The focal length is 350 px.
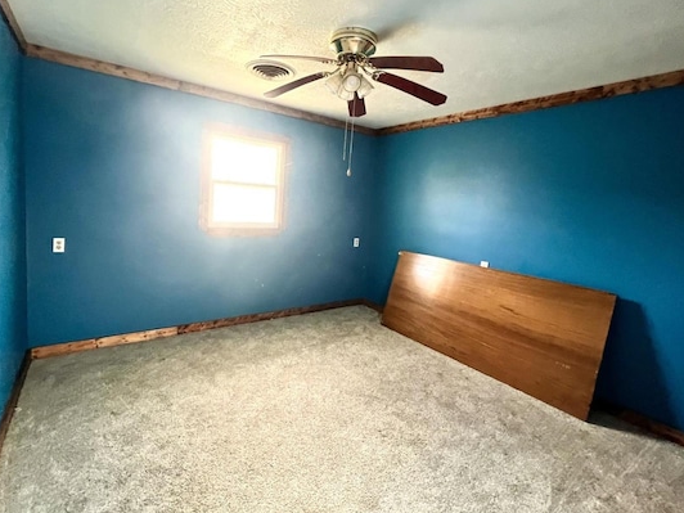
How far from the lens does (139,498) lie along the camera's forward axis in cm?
161

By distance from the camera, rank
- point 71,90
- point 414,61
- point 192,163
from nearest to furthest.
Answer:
point 414,61 < point 71,90 < point 192,163

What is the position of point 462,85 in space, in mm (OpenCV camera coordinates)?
(994, -1435, 2861)

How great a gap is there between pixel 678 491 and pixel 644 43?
2.49 metres

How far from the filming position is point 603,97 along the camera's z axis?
2787 mm

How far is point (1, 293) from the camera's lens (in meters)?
1.93

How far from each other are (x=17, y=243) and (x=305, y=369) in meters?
2.32

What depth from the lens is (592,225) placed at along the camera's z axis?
9.64ft

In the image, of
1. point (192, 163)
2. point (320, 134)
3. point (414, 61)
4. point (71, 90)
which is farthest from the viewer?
point (320, 134)

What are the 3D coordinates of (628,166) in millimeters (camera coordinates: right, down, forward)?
(2177, -700, 2728)

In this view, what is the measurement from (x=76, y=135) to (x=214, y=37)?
1.51 m

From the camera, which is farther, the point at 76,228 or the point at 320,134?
the point at 320,134

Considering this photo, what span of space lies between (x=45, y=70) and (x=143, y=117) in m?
0.72

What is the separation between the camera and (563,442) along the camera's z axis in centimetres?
234

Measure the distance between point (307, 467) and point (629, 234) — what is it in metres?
2.82

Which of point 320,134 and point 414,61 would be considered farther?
point 320,134

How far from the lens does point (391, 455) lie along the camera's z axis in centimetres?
205

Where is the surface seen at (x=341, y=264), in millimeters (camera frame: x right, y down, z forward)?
(-24, 86, 4657)

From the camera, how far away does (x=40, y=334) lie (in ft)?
9.10

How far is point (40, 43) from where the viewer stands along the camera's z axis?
92.3 inches

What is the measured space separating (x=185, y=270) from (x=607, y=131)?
388 centimetres

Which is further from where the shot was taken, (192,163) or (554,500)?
(192,163)

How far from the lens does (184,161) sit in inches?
126
